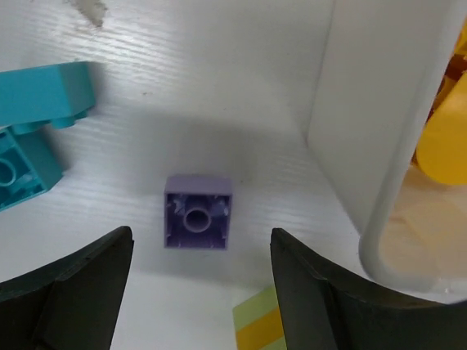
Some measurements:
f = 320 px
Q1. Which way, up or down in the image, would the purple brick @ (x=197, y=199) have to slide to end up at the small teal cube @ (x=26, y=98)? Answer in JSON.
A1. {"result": "up"}

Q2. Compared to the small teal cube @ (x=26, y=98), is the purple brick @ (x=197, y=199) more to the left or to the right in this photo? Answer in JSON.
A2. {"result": "right"}

